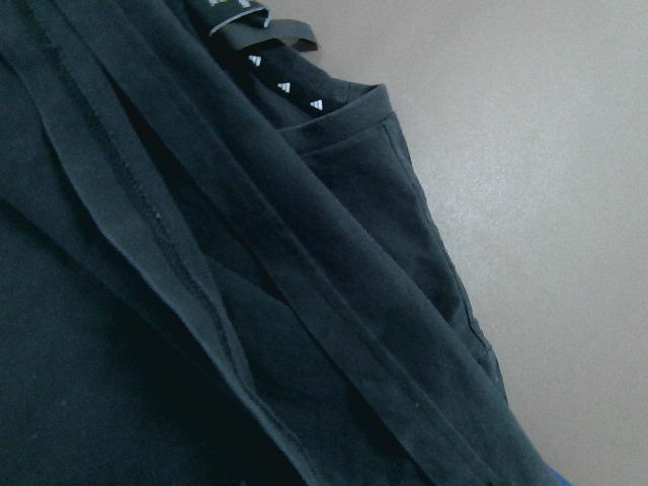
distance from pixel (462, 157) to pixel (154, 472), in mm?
roughly 214 mm
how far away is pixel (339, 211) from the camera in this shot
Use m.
Somewhere near 0.211 m.
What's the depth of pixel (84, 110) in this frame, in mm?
Somewhere near 201 mm.
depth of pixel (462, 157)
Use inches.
Estimated at 10.3 in.
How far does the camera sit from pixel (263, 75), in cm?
24.0 cm.
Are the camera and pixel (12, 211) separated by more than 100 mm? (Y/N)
Y
